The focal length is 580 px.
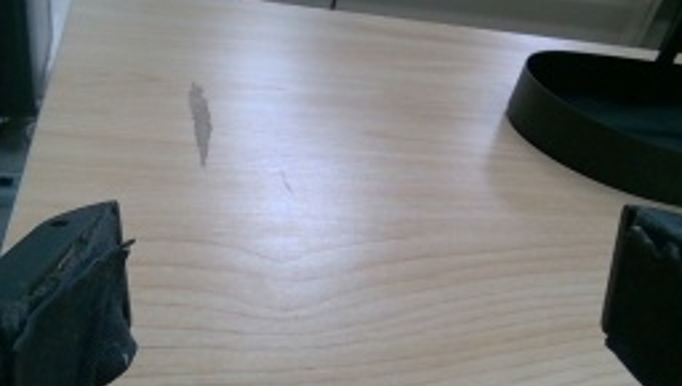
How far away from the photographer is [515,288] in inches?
8.73

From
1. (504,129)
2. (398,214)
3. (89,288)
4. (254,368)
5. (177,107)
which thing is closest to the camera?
(89,288)

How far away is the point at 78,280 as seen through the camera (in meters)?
0.074

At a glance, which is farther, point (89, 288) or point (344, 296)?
point (344, 296)

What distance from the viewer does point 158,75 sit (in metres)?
0.319

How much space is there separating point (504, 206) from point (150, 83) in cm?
19.3

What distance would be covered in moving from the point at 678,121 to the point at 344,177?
1.016 ft

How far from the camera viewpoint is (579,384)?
0.184 meters

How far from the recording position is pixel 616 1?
5.838ft

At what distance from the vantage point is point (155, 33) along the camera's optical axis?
37.7 cm

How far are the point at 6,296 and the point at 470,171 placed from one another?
0.258 metres

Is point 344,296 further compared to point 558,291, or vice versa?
point 558,291

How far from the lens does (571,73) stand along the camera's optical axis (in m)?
0.423

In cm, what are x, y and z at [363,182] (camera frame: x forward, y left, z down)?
(26.6, -1.0, -0.5)

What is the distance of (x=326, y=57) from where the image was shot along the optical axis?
16.05 inches

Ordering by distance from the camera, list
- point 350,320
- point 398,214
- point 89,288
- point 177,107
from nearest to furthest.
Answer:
point 89,288 → point 350,320 → point 398,214 → point 177,107

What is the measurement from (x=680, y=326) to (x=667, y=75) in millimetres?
425

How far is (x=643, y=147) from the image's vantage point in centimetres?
30.7

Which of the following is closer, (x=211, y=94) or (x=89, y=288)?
(x=89, y=288)

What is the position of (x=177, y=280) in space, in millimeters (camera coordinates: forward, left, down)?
(184, 53, 29)

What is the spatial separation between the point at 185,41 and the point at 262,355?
26.7cm

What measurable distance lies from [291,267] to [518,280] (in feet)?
0.293

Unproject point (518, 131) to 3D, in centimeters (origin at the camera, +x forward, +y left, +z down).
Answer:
(36.1, -10.7, -3.7)
